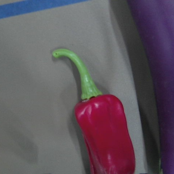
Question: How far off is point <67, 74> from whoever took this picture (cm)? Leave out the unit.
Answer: 15.2

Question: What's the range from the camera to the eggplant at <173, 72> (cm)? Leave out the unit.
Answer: 12.6

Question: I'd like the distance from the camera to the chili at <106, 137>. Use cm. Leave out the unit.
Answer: 13.8

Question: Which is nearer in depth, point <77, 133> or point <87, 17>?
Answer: point <87, 17>

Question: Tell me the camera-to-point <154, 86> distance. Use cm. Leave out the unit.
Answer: 14.4

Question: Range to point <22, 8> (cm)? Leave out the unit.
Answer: 13.6

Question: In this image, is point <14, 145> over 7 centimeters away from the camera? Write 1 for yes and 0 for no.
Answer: 1

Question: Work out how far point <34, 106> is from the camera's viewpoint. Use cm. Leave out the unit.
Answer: 15.5

